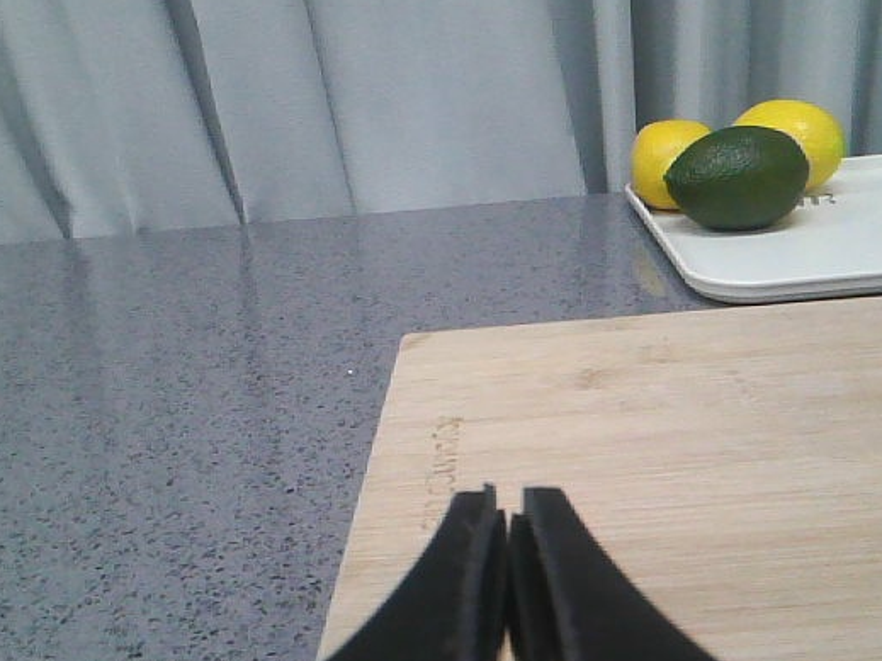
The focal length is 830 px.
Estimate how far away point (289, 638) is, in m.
0.230
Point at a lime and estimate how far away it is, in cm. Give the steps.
Location: (738, 179)
Edges: (710, 134), (769, 223)
Span in pixels = √((769 − 710)² + (223 − 134)²) = 107 px
Real span ≈ 6.7 cm
Depth = focal length × real span / span in pixels = 830 × 6.7 / 107 = 52.0 cm
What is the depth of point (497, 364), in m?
0.350
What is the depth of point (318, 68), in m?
0.635
